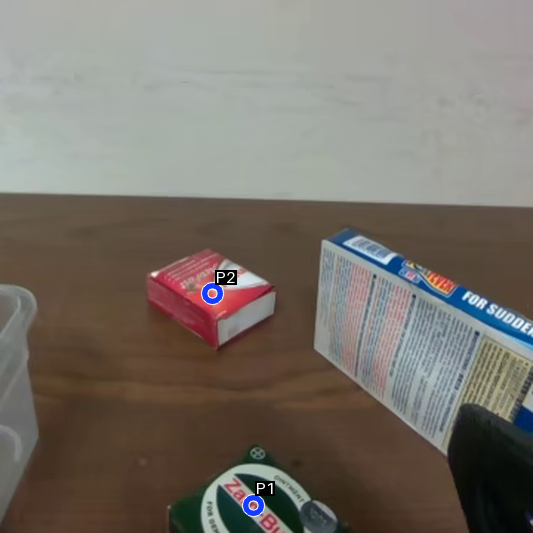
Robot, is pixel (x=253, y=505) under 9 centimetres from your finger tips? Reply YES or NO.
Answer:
NO
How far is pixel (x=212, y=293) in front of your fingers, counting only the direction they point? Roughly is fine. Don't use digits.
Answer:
Twenty-six centimetres
